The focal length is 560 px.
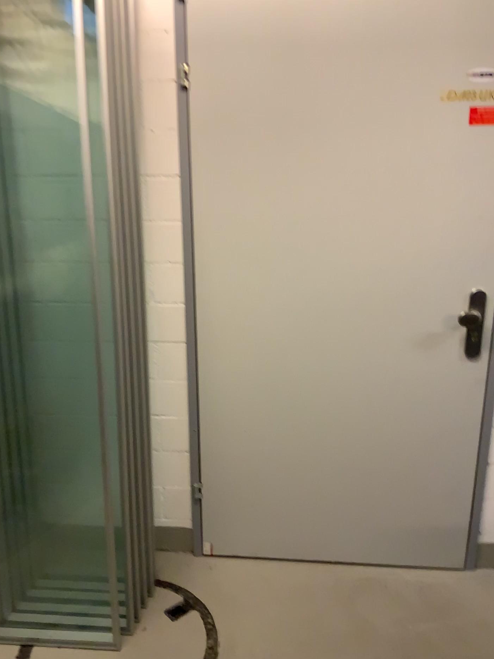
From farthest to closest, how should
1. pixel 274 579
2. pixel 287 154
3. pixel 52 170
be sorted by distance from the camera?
pixel 274 579 → pixel 52 170 → pixel 287 154

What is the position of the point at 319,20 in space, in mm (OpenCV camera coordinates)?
(221, -944, 1707)

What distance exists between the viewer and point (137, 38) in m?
1.78

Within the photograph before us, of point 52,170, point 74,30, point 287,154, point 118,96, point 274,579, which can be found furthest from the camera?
point 274,579

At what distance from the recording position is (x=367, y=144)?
1.80 meters

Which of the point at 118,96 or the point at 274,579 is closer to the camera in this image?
the point at 118,96

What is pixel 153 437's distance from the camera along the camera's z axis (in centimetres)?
219

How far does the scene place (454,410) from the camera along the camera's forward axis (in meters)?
2.03

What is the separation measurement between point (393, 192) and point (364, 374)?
2.10ft

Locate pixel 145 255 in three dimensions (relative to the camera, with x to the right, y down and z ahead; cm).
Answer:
(-35, -26, 196)

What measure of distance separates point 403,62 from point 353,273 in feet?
2.21

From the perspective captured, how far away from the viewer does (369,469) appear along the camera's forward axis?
6.99 ft

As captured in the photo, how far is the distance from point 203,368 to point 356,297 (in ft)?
2.00

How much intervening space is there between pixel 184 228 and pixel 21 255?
1.98 ft

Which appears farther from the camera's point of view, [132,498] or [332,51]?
[132,498]

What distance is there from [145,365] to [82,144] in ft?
2.49

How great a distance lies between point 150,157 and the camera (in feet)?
6.16

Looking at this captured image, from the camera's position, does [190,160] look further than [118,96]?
Yes

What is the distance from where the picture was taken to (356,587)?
83.0 inches

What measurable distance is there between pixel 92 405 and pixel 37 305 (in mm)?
435

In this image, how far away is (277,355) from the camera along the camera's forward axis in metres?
2.04

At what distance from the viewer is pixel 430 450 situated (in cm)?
209

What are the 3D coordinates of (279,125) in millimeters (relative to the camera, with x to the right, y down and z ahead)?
(106, -657, 1810)
